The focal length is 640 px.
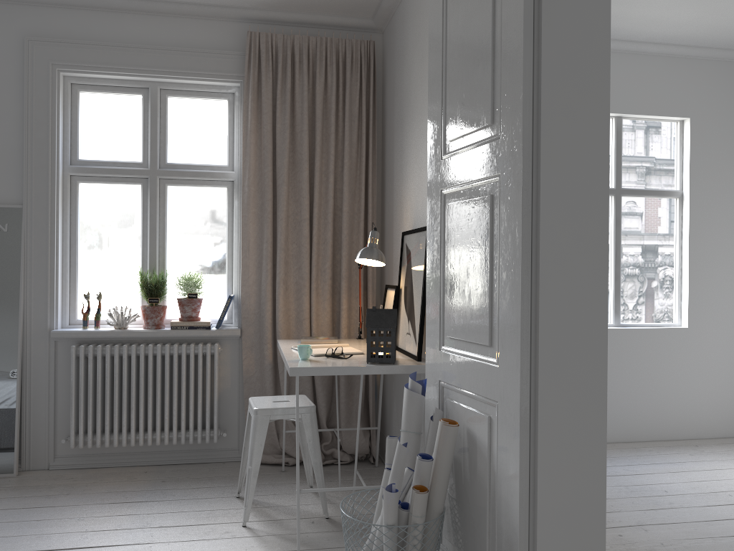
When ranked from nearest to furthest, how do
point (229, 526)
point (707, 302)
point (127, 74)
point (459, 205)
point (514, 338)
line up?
1. point (514, 338)
2. point (459, 205)
3. point (229, 526)
4. point (127, 74)
5. point (707, 302)

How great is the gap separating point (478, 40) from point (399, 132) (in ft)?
5.01

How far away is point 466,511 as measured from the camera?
7.19ft

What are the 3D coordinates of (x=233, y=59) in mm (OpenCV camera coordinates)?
(-827, -1318, 3930)

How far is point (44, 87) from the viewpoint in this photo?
3734 mm

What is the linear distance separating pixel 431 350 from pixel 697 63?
3484mm

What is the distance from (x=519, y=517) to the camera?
6.19ft

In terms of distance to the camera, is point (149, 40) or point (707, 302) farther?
point (707, 302)

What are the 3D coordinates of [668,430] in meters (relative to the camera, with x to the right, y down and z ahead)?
(2.15, 1.12, 4.53)

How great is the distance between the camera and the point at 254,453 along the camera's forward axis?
297cm

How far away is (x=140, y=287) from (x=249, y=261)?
68 centimetres

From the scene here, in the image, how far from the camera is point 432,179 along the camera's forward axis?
8.09ft

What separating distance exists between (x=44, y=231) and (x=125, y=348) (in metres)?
0.84

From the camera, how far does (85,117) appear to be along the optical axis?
391 cm

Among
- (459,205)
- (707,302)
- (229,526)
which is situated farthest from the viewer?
(707,302)

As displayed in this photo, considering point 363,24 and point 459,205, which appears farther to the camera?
point 363,24

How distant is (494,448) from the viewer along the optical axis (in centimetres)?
203

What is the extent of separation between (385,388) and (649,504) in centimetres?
157

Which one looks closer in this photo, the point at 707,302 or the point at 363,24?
the point at 363,24

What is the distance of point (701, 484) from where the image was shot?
3575mm

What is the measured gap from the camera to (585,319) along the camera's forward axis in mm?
1919

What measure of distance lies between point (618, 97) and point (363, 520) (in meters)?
3.31

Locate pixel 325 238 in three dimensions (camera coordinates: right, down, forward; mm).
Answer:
(-261, -216, 3955)
